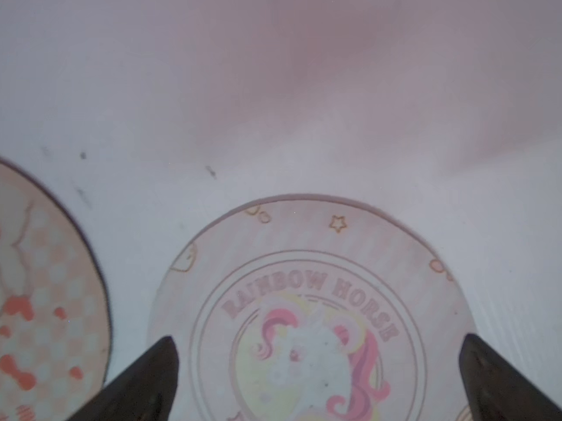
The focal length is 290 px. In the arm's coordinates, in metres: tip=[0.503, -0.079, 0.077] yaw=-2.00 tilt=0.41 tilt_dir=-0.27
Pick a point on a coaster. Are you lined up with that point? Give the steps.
Coaster: at (313, 312)
Where the gripper would land: (333, 283)
Gap right in the picture ≈ -0.010 m
Gap up in the picture ≈ -0.014 m
Picture right, in the arm's axes = (cos(yaw), sin(yaw)) = (cos(-2.00), sin(-2.00)) = (-0.416, -0.909)
Picture up, in the arm's axes = (-sin(yaw), cos(yaw)) = (0.909, -0.416)
Move = gap right × picture right + gap up × picture up = -0.010 × (-0.416, -0.909) + (-0.014) × (0.909, -0.416) = (-0.009, 0.015) m
Target = tip + move = (0.503, -0.079) + (-0.009, 0.015) = (0.494, -0.064) m
Length of the move = √((-0.009)² + 0.015²) = 0.017 m
Lined up (within 0.02 m)? 0.017 < 0.02, so yes
